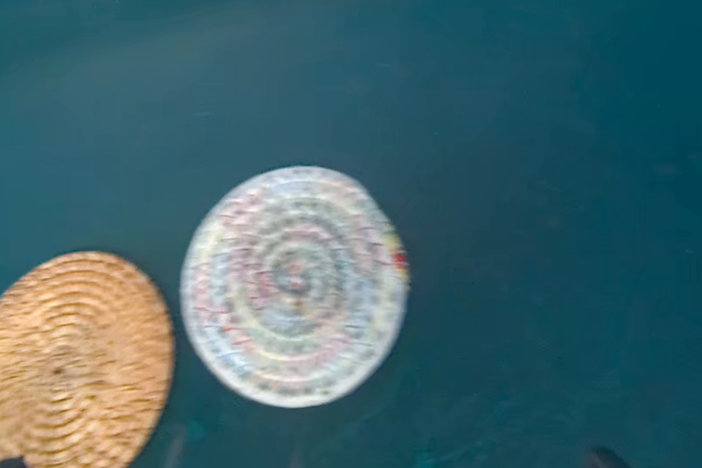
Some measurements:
In reality, the cream coaster is 10.6 cm wide.
The camera sees the cream coaster at a depth of 27.2 cm.
